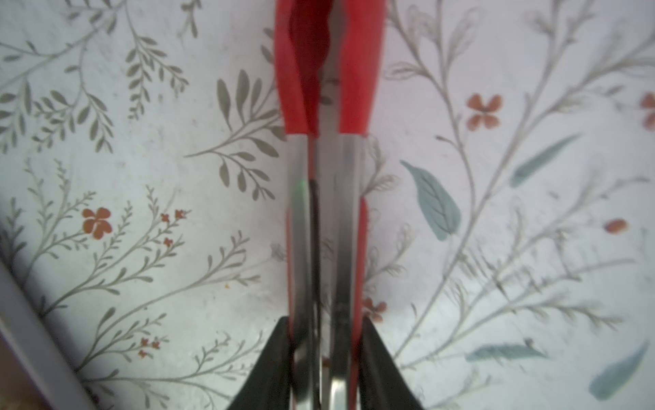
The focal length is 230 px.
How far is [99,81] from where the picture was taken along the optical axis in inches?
3.64

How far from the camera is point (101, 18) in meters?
0.09

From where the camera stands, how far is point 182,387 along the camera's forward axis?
112mm

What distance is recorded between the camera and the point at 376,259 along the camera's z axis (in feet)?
0.32

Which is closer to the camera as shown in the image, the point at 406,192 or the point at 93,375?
the point at 406,192

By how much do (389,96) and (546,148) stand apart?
0.207 ft

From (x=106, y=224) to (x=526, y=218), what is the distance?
0.18 meters

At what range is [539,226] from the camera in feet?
0.30

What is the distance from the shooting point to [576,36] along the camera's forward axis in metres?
0.08

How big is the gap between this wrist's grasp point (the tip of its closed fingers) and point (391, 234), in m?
0.05

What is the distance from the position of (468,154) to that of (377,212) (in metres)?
0.04

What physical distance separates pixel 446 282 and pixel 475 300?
1.5 cm

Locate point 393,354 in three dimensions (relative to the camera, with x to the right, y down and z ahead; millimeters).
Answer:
(31, 66, 104)

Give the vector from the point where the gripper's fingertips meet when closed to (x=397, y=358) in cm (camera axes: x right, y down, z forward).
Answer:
(3.4, 1.8, 1.0)

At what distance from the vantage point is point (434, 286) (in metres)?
0.10

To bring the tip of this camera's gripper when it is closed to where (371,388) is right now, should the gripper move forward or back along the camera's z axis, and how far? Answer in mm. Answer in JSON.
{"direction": "back", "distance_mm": 32}

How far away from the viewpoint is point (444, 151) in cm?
9.0

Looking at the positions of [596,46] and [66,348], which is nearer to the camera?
[596,46]

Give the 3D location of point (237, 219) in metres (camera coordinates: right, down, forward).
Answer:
(-0.038, 0.008, 0.098)

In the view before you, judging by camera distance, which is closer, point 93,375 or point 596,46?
point 596,46

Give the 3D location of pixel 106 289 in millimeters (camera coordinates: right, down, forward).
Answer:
(-102, 39, 106)

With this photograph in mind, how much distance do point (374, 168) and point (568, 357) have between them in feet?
0.38

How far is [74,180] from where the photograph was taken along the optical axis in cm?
9.9

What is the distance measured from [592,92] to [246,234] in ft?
0.47

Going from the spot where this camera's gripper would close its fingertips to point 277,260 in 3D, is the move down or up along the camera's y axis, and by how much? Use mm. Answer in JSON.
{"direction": "up", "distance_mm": 26}
